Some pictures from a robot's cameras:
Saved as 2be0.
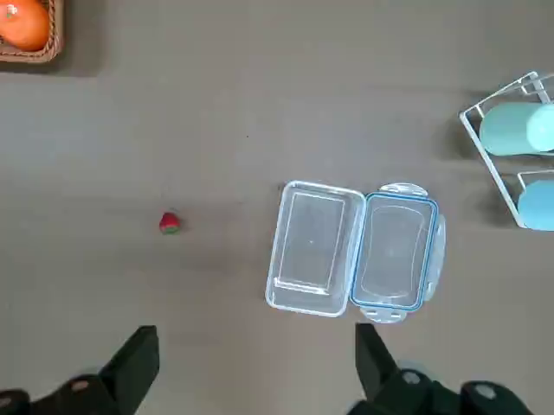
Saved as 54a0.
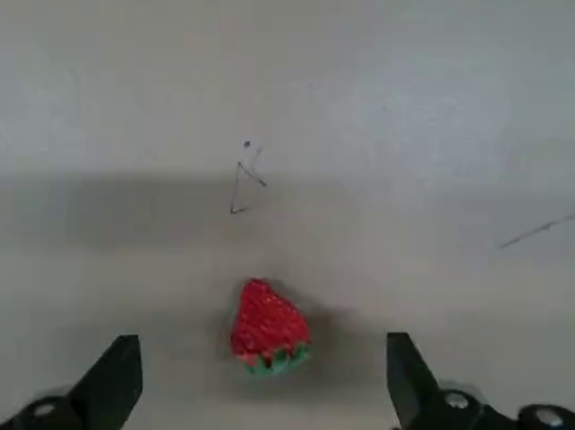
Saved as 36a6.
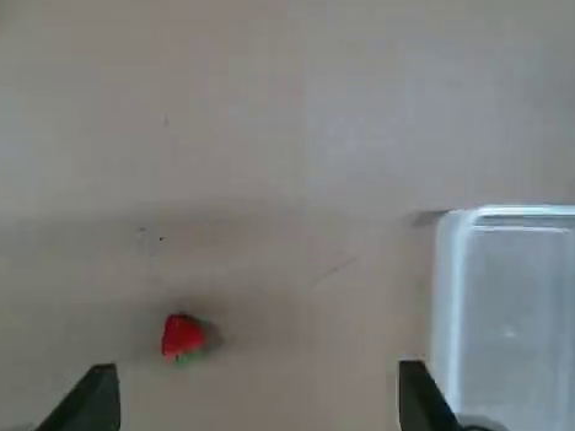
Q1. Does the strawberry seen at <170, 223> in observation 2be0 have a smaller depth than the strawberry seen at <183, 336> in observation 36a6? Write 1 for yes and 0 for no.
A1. 0

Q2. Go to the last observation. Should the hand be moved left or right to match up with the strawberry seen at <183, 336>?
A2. left

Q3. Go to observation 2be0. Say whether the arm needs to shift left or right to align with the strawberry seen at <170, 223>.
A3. left

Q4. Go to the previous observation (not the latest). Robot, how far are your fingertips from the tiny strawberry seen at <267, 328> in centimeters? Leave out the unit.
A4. 0.6

